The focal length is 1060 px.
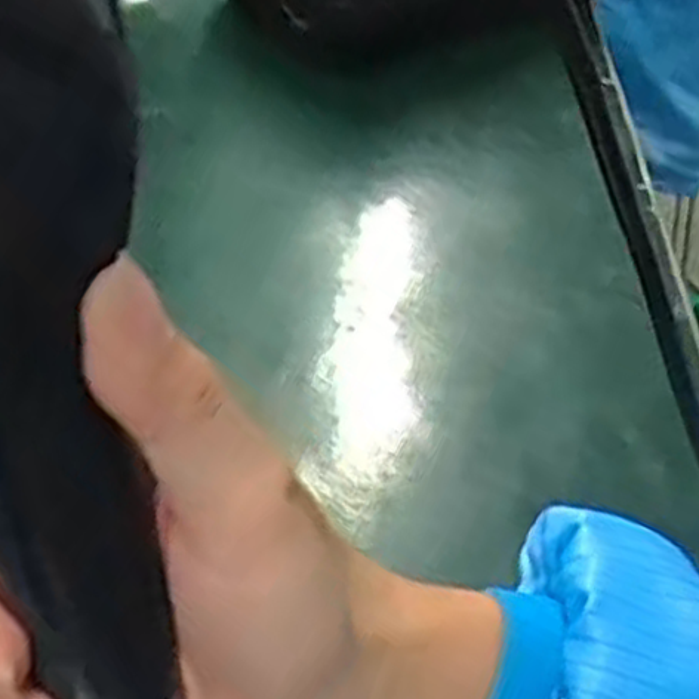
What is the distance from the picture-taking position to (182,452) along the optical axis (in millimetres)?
203

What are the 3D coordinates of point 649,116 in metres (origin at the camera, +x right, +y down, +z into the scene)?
(0.307, -0.239, 1.065)

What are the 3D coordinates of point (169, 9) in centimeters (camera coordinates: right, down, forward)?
(-12.9, -24.4, 75.8)

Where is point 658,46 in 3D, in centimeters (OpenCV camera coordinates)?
(30.2, -29.6, 101.2)

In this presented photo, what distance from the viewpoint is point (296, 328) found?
0.52 metres

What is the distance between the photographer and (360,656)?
235mm

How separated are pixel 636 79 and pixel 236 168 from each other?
564 millimetres

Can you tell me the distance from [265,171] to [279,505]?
1.440ft

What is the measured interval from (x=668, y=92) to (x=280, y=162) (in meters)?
0.58

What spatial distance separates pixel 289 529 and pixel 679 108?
0.98 m

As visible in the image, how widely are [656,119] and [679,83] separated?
41mm

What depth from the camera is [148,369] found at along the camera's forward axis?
0.20 metres

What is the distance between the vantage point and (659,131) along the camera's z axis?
3.527 ft

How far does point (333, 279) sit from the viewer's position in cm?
52.1

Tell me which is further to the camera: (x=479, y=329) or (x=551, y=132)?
(x=551, y=132)

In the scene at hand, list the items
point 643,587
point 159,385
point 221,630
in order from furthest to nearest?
point 643,587 → point 221,630 → point 159,385

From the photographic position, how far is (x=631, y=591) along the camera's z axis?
9.64 inches

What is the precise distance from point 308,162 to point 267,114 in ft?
0.20

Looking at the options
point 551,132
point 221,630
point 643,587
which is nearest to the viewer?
point 221,630

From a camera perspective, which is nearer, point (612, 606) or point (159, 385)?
point (159, 385)

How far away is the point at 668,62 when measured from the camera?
1.03m

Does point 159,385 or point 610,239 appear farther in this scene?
point 610,239

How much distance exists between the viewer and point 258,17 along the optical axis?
0.72m
